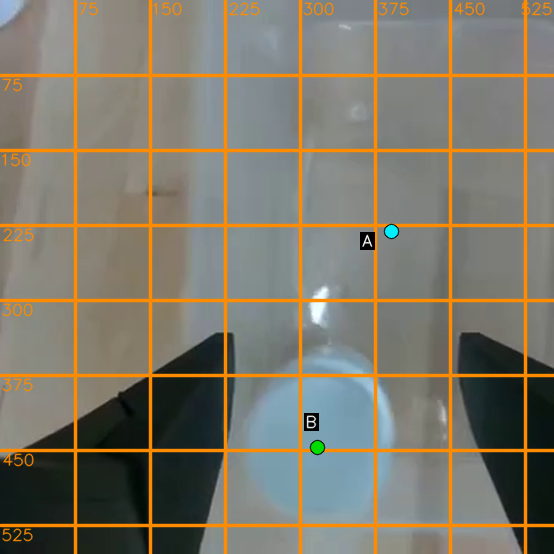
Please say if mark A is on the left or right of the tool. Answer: right
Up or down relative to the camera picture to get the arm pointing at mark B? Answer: down
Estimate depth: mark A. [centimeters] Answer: 19.9 cm
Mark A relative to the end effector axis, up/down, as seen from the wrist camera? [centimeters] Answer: 0.2 cm up
